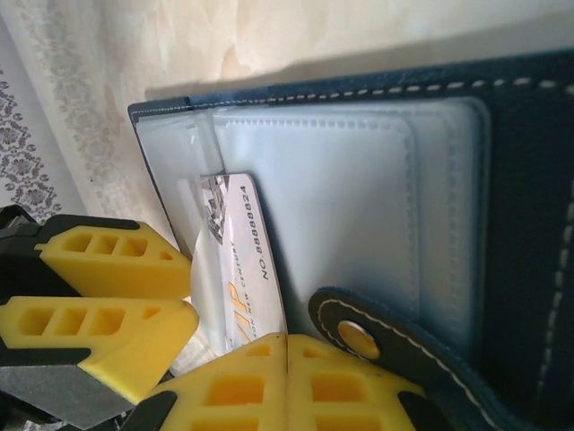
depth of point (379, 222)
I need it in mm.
That's 67 mm.
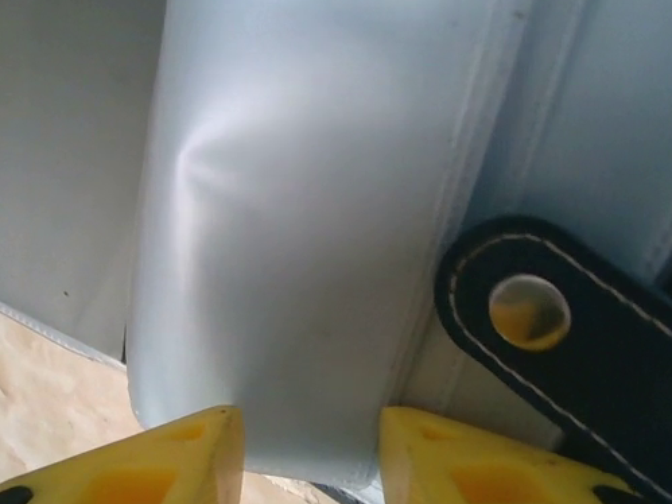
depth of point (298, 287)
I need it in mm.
That's 82 mm.
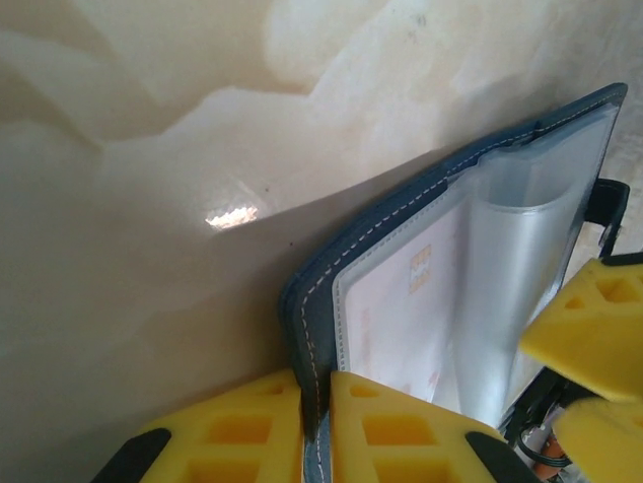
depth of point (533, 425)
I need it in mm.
That's 368 mm.
